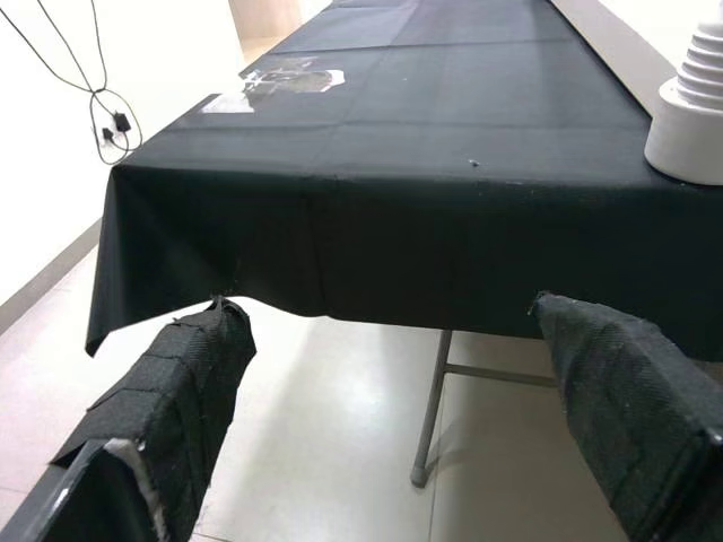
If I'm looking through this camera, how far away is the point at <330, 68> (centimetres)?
47.4 cm

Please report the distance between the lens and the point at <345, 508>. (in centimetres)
81.5 cm

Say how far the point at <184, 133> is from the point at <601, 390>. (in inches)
14.8 in

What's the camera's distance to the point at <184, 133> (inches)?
14.8 in

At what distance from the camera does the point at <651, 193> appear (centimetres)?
24.2 cm

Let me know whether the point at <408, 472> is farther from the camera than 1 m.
no

